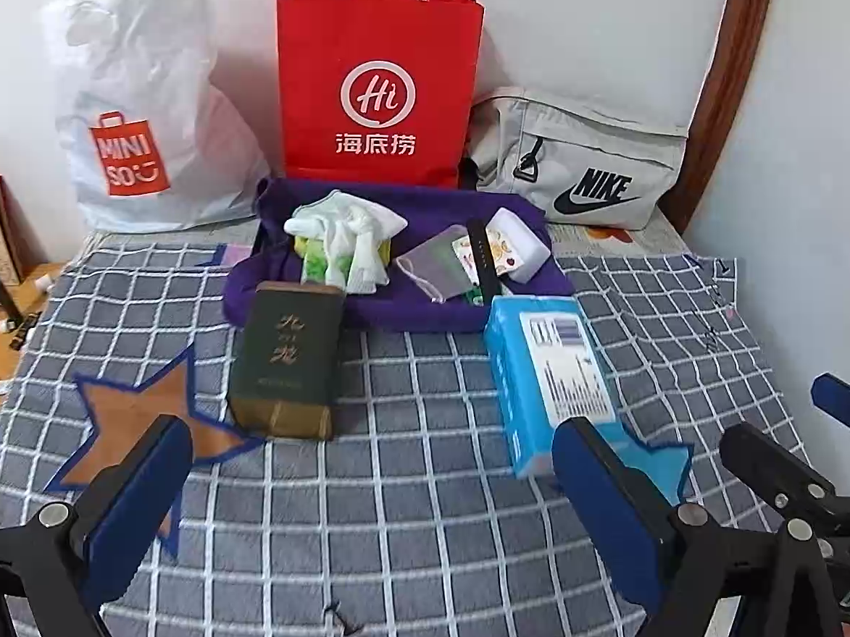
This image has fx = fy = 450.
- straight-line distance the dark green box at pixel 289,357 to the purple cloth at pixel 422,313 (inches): 5.6
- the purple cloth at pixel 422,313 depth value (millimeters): 417
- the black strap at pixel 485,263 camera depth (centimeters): 47.9
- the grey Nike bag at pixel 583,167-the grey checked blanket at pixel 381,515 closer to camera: grey checked blanket
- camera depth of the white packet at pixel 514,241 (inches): 19.0
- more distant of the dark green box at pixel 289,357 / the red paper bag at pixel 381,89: red paper bag
